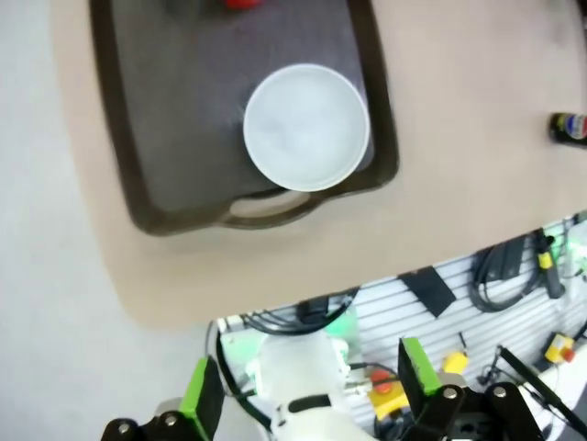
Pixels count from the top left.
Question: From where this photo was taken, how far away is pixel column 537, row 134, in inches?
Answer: Looks like 14.7 inches.

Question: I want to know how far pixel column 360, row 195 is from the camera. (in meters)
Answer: Close to 0.374 meters.

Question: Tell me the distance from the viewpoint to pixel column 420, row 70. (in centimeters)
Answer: Close to 32.8 centimeters.

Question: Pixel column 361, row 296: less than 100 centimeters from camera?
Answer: Yes

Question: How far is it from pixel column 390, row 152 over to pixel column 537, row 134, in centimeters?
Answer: roughly 26.4 centimeters

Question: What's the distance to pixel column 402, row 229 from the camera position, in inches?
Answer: Maybe 15.4 inches.

